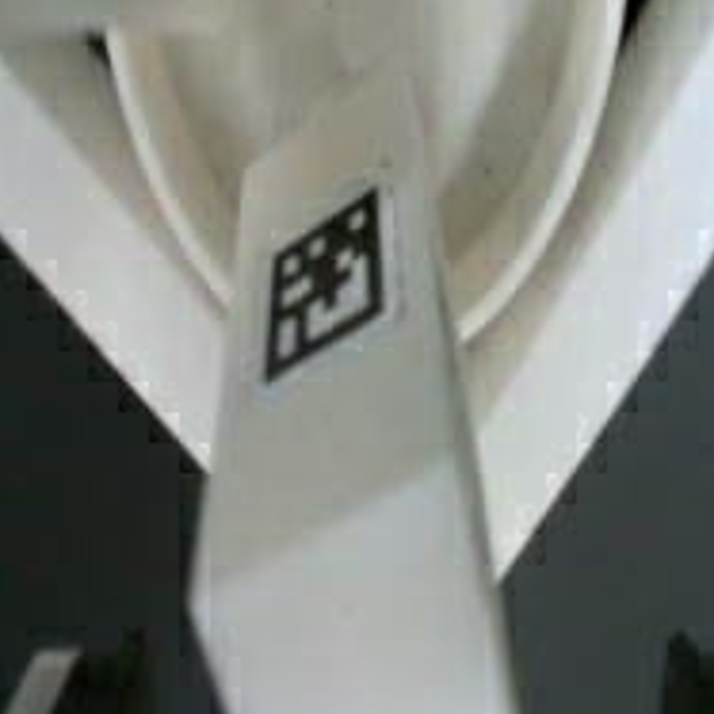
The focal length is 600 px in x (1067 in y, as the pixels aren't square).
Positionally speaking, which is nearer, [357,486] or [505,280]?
[357,486]

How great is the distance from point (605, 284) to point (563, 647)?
0.085m

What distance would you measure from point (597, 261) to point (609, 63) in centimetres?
2.2

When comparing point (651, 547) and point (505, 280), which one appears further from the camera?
point (651, 547)

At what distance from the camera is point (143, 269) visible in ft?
0.433

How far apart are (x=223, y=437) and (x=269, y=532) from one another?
0.056 feet

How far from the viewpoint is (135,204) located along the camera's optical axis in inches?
5.17

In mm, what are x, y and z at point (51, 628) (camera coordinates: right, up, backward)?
(-98, -49, -196)

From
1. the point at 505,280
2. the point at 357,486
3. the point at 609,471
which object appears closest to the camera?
the point at 357,486

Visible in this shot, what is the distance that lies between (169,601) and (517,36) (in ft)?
0.452

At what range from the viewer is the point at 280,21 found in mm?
136

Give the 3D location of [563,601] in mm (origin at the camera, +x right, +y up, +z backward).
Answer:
(62, -42, -181)

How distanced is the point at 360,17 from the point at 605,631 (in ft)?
0.414

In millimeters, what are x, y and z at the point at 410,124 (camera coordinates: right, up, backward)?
(10, 23, -108)

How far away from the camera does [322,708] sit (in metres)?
0.077

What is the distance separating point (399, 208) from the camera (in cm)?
9.7

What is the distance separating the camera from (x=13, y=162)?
0.127 metres

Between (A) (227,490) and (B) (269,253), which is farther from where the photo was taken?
(B) (269,253)

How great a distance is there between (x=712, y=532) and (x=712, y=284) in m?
0.044

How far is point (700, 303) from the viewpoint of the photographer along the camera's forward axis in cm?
15.7

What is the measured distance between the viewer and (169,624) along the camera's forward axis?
0.192 meters

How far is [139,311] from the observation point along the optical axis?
13.4cm

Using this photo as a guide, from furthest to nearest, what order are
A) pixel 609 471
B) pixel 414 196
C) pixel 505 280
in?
pixel 609 471 → pixel 505 280 → pixel 414 196
